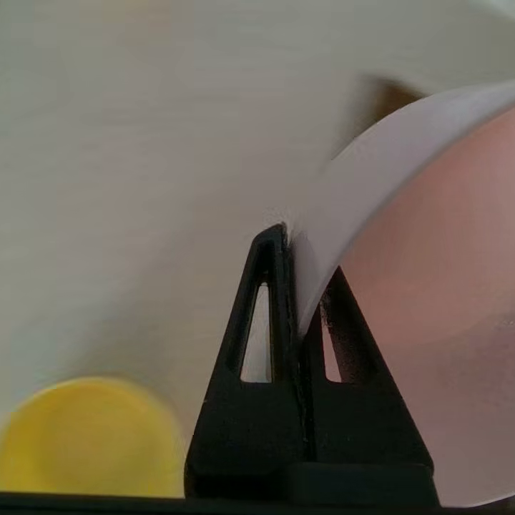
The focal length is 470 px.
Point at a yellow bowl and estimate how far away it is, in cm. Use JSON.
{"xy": [88, 442], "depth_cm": 33.2}
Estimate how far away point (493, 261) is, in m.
0.162
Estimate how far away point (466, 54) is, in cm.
42.3
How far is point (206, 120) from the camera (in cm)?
36.3
